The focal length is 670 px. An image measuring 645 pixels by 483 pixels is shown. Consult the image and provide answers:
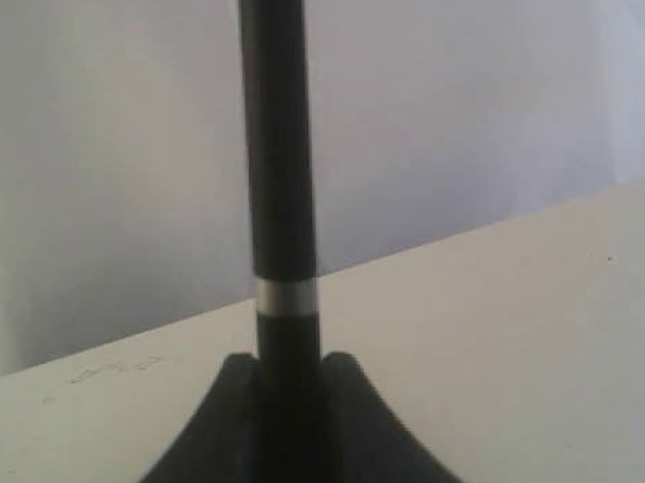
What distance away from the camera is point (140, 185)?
1.629 ft

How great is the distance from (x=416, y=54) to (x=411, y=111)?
42 mm

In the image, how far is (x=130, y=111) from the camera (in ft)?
1.525

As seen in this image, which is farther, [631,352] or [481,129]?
[481,129]

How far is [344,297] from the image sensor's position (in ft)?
1.544

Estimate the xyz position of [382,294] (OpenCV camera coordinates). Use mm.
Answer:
(41, 36, 464)

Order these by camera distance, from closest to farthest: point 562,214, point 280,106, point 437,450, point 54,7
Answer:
1. point 280,106
2. point 437,450
3. point 54,7
4. point 562,214

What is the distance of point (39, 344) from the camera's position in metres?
0.557

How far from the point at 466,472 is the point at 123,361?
24.9 cm

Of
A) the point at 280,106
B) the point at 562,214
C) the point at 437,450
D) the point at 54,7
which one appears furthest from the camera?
the point at 562,214

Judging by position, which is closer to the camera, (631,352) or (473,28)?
(631,352)

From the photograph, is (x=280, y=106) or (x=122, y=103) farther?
(x=122, y=103)

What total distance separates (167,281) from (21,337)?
5.25 inches

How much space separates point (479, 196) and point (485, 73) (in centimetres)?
10.0

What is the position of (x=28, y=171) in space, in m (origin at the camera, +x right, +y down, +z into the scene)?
(-0.213, -0.050, 0.476)

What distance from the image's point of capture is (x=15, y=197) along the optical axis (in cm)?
48.5

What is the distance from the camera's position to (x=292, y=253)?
0.097m

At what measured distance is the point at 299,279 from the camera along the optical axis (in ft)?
0.322

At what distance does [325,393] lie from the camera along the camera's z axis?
10.6 cm

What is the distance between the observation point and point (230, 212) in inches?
20.50

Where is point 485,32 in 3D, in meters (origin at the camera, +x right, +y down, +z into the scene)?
(0.112, -0.145, 0.475)

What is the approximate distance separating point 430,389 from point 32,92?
32.1 centimetres

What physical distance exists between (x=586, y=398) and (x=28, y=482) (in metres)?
0.324
